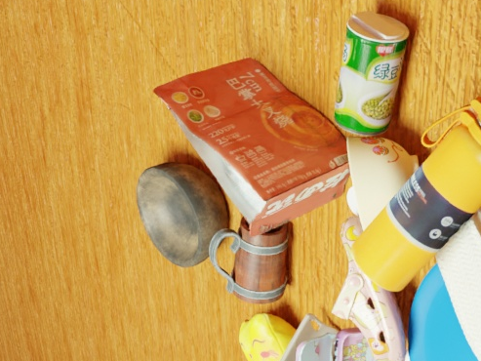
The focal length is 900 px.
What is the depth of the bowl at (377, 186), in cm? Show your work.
Edges: (368, 136), (367, 225)
Actual size ~ 10.2 cm
Apparent size = sqrt((368 - 367)**2 + (225 - 136)**2) = 89 px
Depth = focal length * actual size / apparent size = 900 * 10.2 / 89 = 103.1 cm
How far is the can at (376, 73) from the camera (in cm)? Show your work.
Edges: (380, 14), (359, 136)
Actual size ~ 13.7 cm
Apparent size = sqrt((380 - 359)**2 + (136 - 14)**2) = 124 px
Depth = focal length * actual size / apparent size = 900 * 13.7 / 124 = 99.4 cm
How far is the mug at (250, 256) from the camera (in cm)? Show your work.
Edges: (246, 222), (246, 301)
Actual size ~ 11.3 cm
Apparent size = 301 - 222 = 79 px
Depth = focal length * actual size / apparent size = 900 * 11.3 / 79 = 128.7 cm
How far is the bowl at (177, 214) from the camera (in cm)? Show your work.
Edges: (182, 162), (182, 267)
Actual size ~ 16.0 cm
Apparent size = 267 - 162 = 105 px
Depth = focal length * actual size / apparent size = 900 * 16.0 / 105 = 137.1 cm
